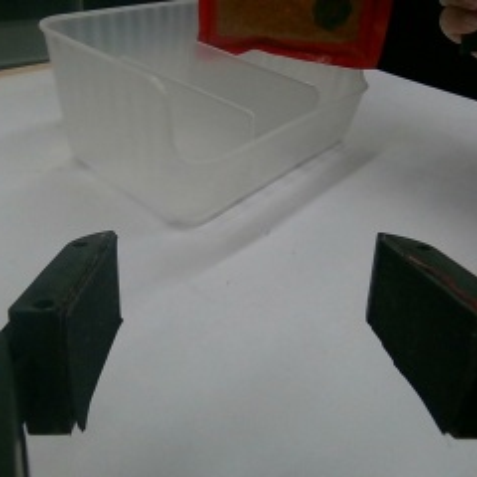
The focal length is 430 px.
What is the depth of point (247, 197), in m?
0.30
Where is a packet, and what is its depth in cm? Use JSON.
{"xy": [251, 28], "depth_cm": 35.1}
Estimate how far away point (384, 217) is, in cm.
30.5
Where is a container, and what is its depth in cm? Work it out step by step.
Location: (191, 120)
Opposite edges: (50, 55), (300, 162)
Size in pixels = √((300 - 50)² + (162 - 55)²) = 272 px
True size ≈ 18.7 cm
Depth = focal length · true size / size in pixels = 430 · 18.7 / 272 = 29.6 cm
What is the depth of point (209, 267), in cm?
24.7
